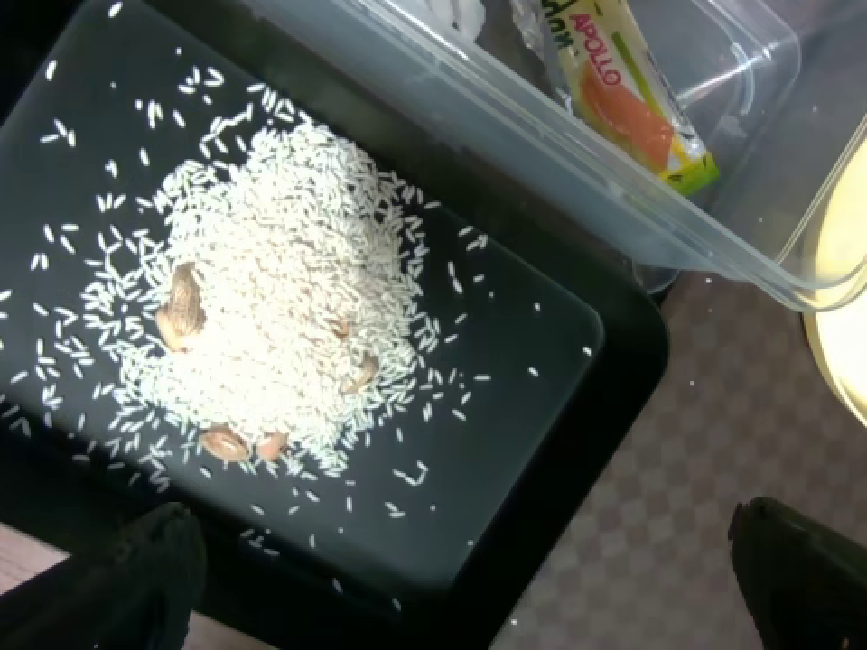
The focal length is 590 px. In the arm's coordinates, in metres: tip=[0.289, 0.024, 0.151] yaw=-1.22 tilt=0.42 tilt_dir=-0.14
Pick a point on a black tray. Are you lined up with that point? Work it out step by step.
Black tray: pixel (456, 584)
Where the gripper would land: (383, 373)
Gap right in the picture ≈ 0.032 m
Gap up in the picture ≈ -0.098 m
Picture right, in the arm's axes = (cos(yaw), sin(yaw)) = (cos(-1.22), sin(-1.22)) = (0.344, -0.939)
Picture up, in the arm's axes = (-sin(yaw), cos(yaw)) = (0.939, 0.344)
Move = gap right * picture right + gap up * picture up = 0.032 * (0.344, -0.939) + (-0.098) * (0.939, 0.344) = (-0.081, -0.064) m
Goal = tip + move = (0.289, 0.024) + (-0.081, -0.064) = (0.208, -0.040) m
Distance to move = sqrt((-0.081)^2 + (-0.064)^2) = 0.103 m
Lined up (within 0.02 m)? 0.103 >= 0.02, so no
